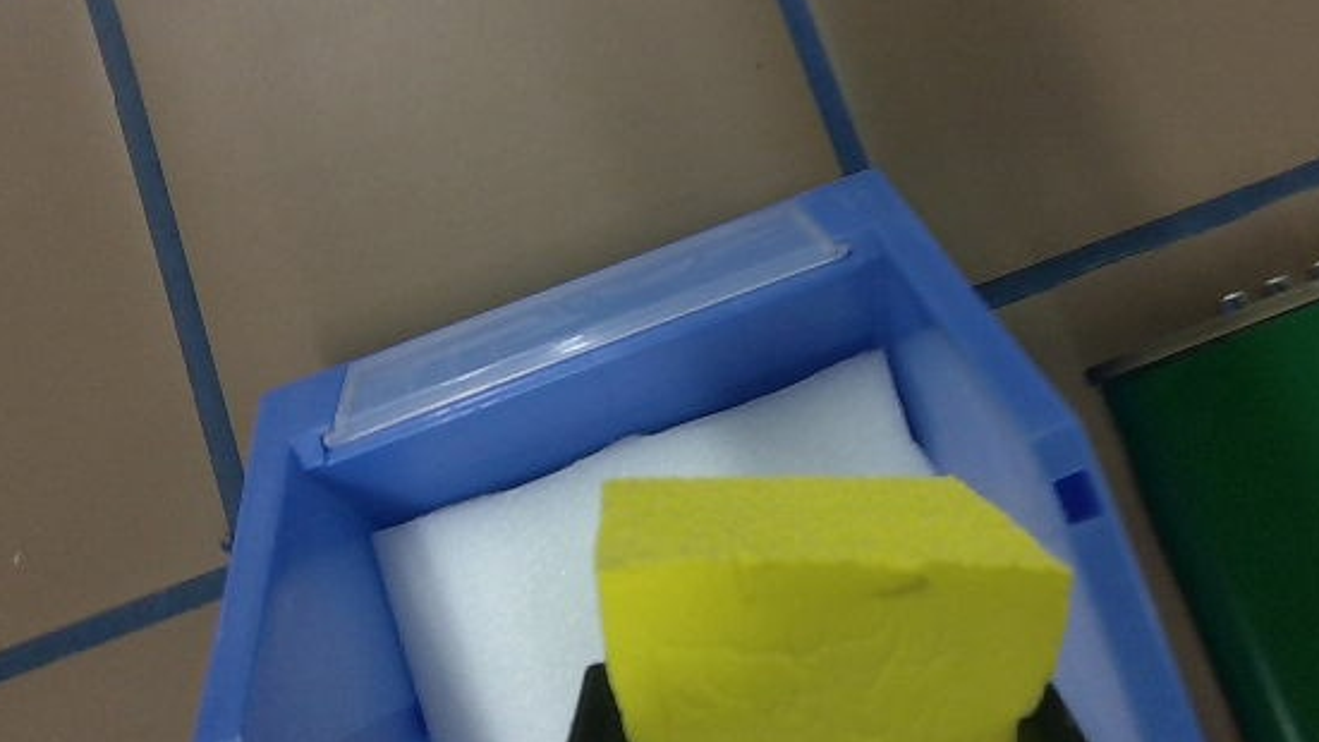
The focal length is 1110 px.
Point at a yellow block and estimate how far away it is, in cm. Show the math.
Location: (831, 649)
Edges: (616, 689), (1040, 689)
Size in the image = 1040 - 616 = 424 px
Actual size ≈ 5.1 cm
Depth = focal length · actual size / size in the image = 1110 · 5.1 / 424 = 13.4 cm
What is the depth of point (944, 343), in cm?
28.0
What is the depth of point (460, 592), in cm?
33.9
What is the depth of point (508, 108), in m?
0.399
